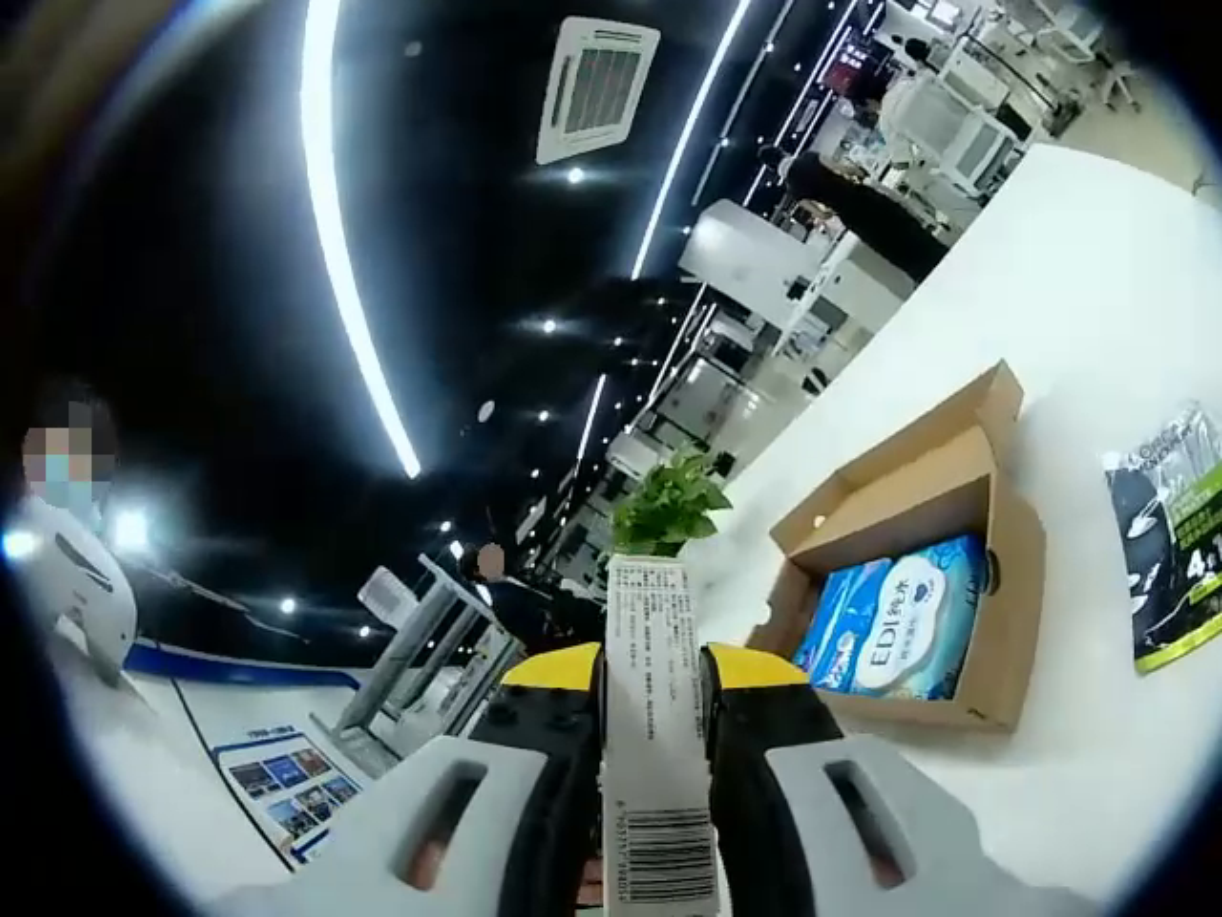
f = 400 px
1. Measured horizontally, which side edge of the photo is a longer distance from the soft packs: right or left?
left
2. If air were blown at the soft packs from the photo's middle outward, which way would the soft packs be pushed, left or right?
right
